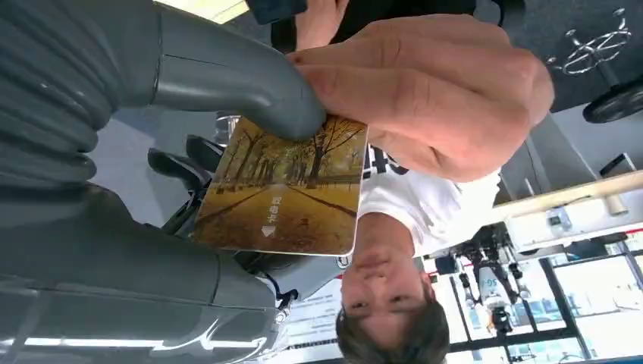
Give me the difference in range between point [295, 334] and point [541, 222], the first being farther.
463 centimeters
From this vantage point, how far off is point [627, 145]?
209 centimeters
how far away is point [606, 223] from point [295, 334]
616 centimeters
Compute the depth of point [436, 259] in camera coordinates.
449 centimeters
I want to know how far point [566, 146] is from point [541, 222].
57 centimeters
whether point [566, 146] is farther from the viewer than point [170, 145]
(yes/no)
yes
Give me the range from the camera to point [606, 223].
224 centimeters
